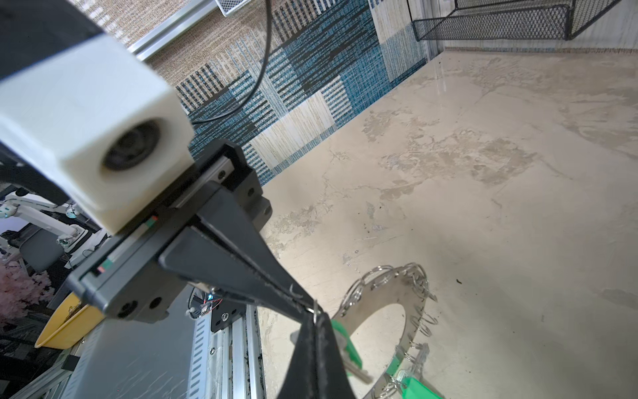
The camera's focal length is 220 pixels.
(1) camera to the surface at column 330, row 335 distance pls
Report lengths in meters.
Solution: 0.077 m
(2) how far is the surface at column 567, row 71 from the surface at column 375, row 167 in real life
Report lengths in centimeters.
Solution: 34.9 cm
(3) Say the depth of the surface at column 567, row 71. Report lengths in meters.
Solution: 0.382 m
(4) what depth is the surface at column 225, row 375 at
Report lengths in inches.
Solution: 13.4 in
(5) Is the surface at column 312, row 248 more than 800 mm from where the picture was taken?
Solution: no
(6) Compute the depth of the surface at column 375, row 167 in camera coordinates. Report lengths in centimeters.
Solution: 47.1 cm
